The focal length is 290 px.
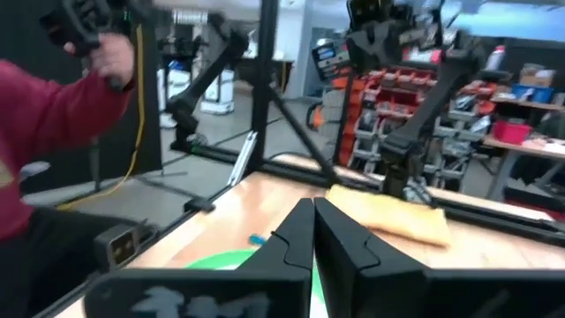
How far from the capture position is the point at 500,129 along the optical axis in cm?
197.1

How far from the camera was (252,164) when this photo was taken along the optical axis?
2.487 feet

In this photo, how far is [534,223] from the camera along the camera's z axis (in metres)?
0.629

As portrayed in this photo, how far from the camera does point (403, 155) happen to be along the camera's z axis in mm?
626

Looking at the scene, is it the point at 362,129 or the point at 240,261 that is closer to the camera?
the point at 240,261

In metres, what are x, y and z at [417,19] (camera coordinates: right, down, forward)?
(0.188, -0.198, 0.400)

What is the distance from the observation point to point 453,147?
6.524 ft

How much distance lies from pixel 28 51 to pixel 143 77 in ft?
2.269

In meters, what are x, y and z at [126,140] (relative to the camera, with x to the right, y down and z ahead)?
(-1.262, -0.166, 2.284)

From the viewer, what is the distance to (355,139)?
2421mm

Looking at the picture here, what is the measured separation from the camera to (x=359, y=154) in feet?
7.676

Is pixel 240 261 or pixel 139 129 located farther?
pixel 139 129

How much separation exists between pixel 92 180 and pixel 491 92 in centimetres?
293.6

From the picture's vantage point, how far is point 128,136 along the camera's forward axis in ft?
7.506

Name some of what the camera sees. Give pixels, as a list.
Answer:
- red sleeve (53,132)

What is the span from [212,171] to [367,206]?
2323 mm

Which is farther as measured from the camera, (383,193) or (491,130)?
(491,130)

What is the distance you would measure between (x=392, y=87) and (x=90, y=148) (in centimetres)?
230.2
